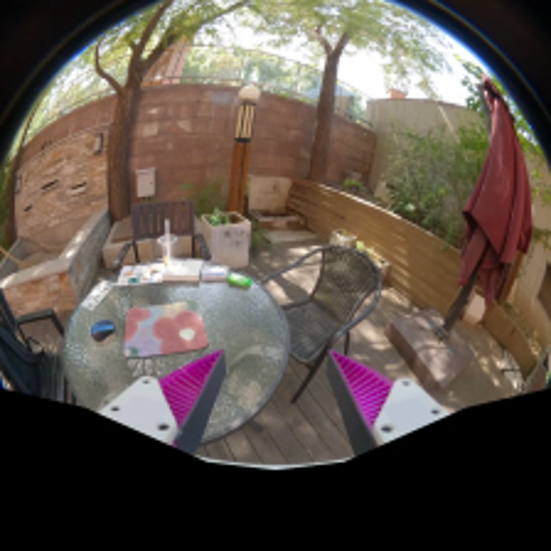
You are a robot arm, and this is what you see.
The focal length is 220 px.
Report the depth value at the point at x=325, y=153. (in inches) Roughly 128.0 in from the viewpoint.
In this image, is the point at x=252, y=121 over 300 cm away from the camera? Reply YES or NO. NO.
